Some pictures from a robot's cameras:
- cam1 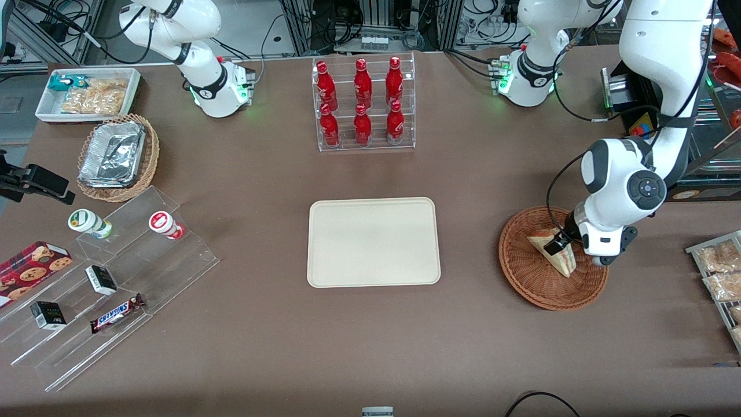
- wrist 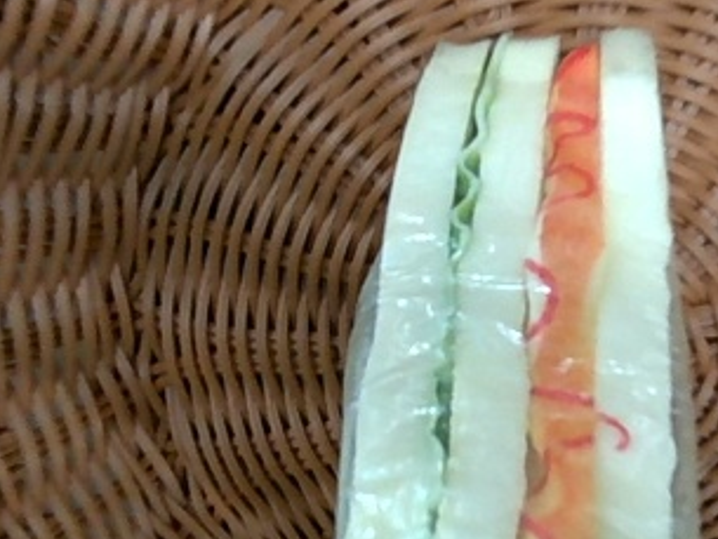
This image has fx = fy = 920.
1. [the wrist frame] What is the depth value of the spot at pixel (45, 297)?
21.7 cm
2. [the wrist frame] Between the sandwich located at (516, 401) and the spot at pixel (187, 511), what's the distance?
12.6 cm
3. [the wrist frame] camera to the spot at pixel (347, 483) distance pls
14.9 cm
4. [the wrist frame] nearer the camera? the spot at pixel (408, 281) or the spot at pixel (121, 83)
the spot at pixel (408, 281)
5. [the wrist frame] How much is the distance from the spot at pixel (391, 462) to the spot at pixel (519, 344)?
2.7 cm
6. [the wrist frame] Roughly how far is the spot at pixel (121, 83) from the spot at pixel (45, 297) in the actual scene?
5.0 cm
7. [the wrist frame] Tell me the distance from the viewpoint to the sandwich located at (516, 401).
14.0 cm
